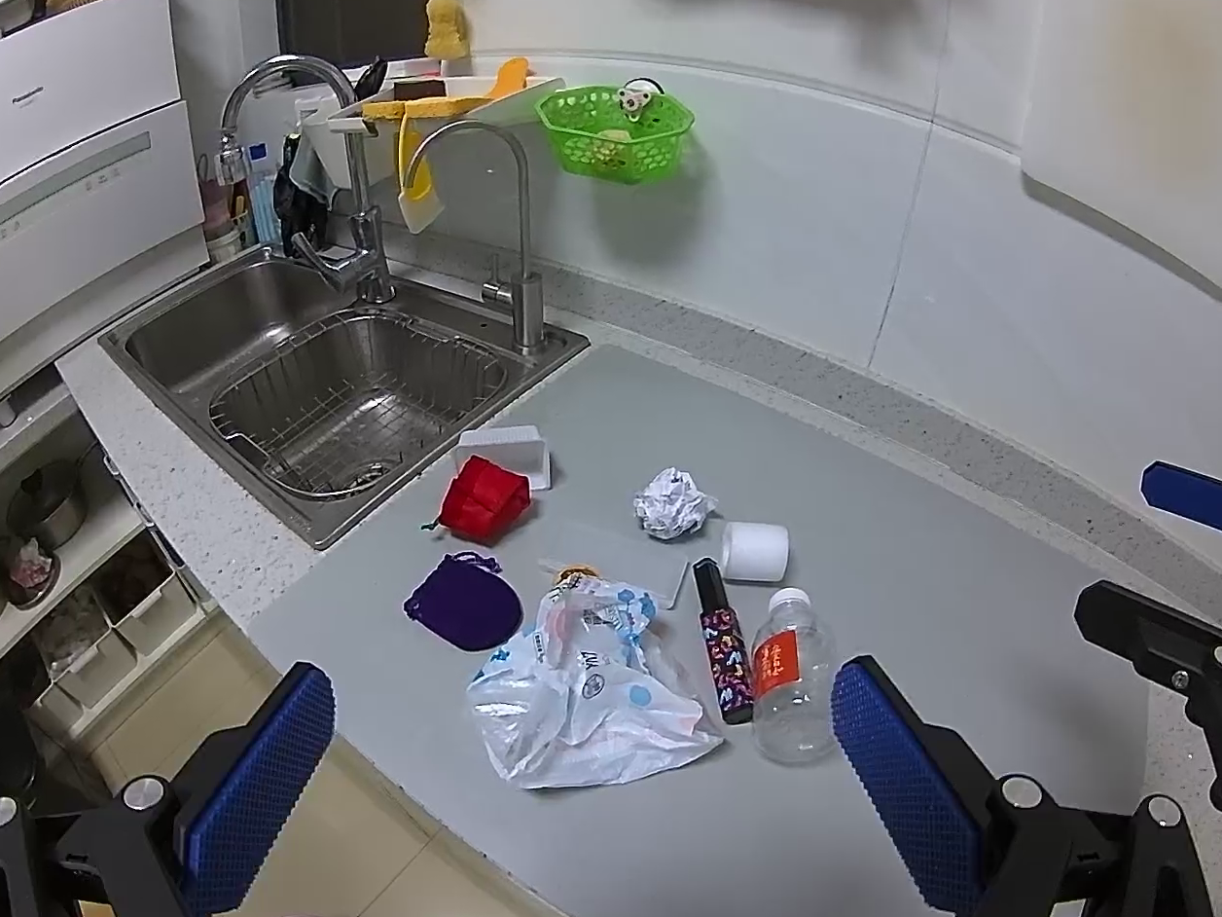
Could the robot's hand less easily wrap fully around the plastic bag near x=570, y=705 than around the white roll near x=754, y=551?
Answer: yes
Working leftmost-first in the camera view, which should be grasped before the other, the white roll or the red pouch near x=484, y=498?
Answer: the red pouch
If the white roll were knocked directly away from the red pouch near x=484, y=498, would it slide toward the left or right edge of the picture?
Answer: right
